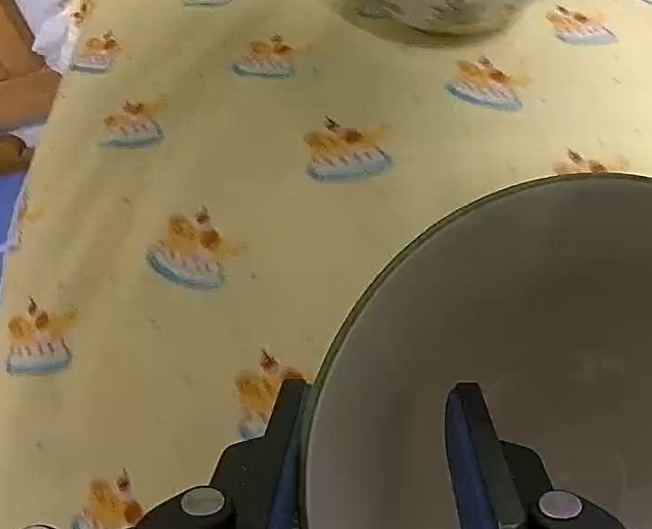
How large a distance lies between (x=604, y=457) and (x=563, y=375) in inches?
1.08

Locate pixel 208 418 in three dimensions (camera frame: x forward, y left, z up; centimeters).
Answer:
(20.5, 4.5, -5.8)

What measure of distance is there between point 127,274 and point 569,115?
22.2cm

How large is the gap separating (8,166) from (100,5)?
51.3 cm

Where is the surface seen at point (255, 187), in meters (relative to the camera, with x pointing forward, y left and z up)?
(0.251, 0.032, 0.034)

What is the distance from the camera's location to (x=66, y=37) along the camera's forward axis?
0.457 m

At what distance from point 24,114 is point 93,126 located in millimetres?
481

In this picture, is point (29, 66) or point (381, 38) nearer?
point (381, 38)

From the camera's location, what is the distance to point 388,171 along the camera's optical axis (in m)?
0.248

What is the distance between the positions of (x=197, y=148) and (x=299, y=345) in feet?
0.368

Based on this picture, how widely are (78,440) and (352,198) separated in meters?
0.155

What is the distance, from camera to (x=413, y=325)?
116mm

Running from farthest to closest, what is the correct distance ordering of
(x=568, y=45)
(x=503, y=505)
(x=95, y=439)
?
(x=568, y=45)
(x=95, y=439)
(x=503, y=505)

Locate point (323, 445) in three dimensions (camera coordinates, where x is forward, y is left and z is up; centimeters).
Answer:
(9.8, 0.1, -3.3)

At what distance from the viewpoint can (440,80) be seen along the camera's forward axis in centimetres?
27.2

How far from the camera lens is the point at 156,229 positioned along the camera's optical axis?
0.245 metres

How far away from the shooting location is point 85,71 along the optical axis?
30.1cm

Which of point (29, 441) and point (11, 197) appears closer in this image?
point (29, 441)

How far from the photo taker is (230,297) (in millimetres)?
227

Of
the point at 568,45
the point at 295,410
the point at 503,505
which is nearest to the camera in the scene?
the point at 503,505

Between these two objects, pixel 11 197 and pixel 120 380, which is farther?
pixel 11 197

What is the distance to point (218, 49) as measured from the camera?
0.297m

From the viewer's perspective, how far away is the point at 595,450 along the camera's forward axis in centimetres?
13.4
